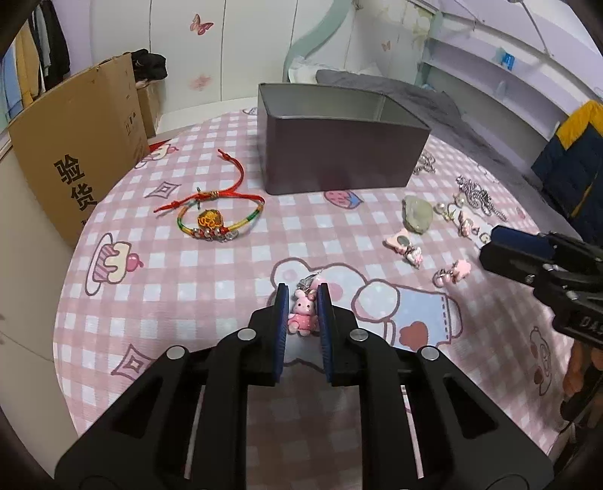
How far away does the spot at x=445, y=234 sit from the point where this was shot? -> ~18.1 cm
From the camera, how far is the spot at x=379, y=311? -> ~13.1 cm
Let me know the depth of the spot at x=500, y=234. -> ~13.2 cm
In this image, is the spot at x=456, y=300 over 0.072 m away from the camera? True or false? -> true
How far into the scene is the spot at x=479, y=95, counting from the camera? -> ~107.5 cm
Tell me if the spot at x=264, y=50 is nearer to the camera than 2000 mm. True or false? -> true
